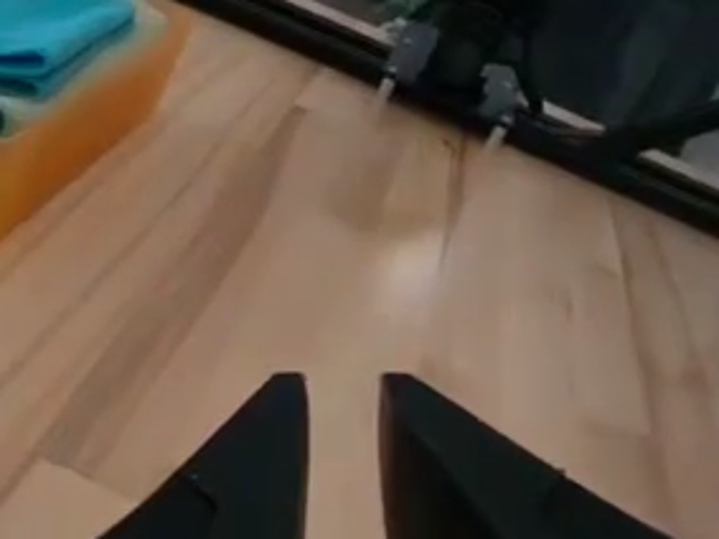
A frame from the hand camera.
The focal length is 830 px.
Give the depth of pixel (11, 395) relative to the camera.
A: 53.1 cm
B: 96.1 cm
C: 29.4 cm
C: 29.4 cm

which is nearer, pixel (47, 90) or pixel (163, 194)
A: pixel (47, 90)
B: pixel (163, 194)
A: pixel (47, 90)

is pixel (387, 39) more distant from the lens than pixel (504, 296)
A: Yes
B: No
A: Yes

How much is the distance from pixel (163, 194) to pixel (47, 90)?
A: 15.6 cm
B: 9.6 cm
B: 9.6 cm

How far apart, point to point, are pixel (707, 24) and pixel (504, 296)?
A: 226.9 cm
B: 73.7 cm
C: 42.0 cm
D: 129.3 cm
D: 129.3 cm

